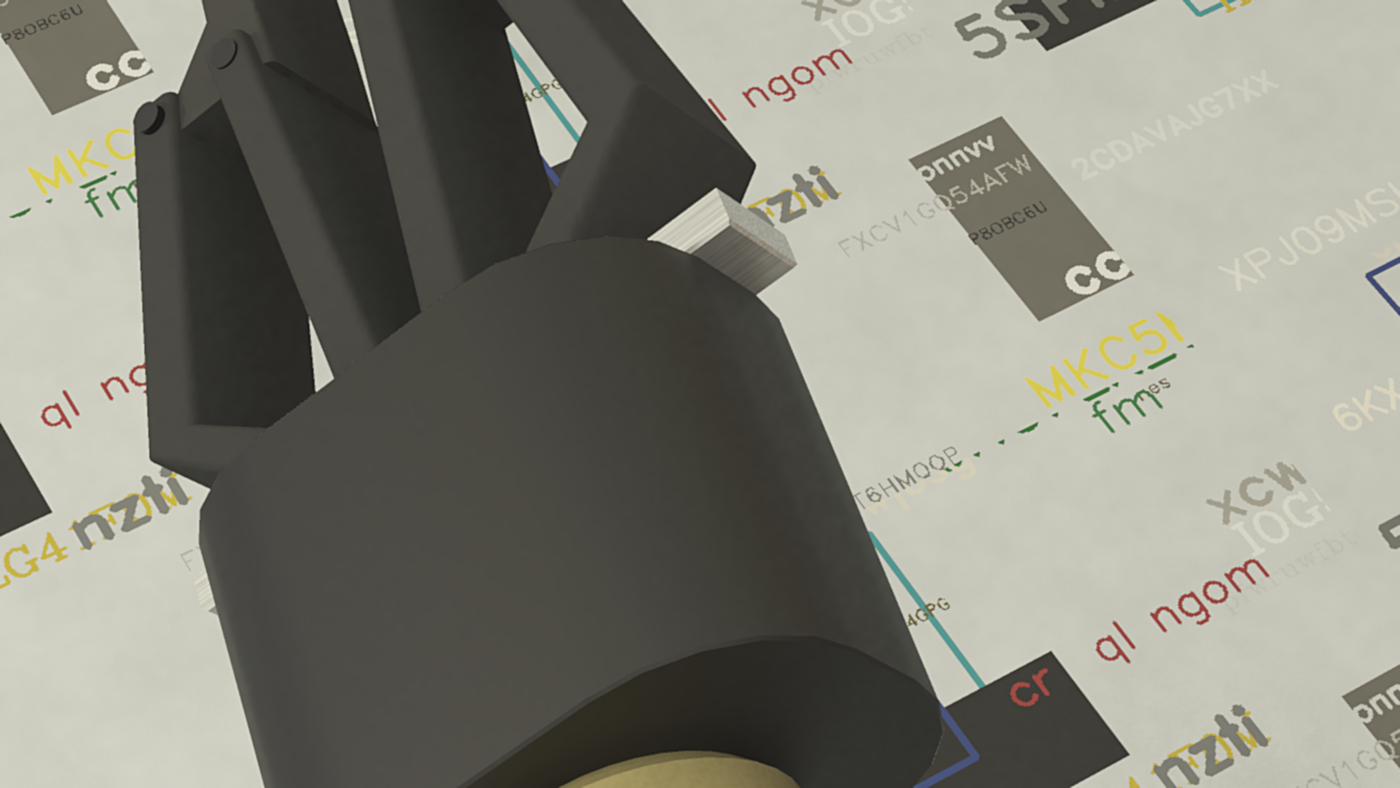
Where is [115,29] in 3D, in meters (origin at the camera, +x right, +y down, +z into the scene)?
(-0.282, -0.176, 1.598)

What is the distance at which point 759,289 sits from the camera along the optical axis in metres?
0.414

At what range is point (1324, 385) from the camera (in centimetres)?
149.0

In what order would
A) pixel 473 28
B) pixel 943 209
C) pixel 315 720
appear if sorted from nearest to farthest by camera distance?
1. pixel 315 720
2. pixel 473 28
3. pixel 943 209

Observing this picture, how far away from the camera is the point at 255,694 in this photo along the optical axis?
15.56 inches

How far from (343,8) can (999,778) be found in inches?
20.21

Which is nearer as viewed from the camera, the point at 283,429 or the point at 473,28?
the point at 283,429

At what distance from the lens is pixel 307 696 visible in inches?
15.18

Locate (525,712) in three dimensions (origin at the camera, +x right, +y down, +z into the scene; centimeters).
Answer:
(-1.9, 3.5, 36.5)

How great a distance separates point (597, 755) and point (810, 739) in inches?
1.06

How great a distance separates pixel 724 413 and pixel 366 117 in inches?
4.26

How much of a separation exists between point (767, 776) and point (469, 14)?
0.133 metres

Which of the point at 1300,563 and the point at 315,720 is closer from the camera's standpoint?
the point at 315,720

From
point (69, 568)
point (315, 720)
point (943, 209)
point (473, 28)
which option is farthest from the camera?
point (943, 209)

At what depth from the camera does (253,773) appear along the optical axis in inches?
53.89

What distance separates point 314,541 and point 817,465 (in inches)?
2.38

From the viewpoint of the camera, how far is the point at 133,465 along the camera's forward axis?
145.5 centimetres

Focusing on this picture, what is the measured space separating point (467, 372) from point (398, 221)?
7.3 centimetres

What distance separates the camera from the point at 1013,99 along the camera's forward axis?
1.582m

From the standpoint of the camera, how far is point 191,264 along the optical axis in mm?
449

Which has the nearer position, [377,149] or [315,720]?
[315,720]

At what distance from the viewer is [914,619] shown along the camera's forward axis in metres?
1.416

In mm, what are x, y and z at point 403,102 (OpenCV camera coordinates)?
(-39, -38, 431)
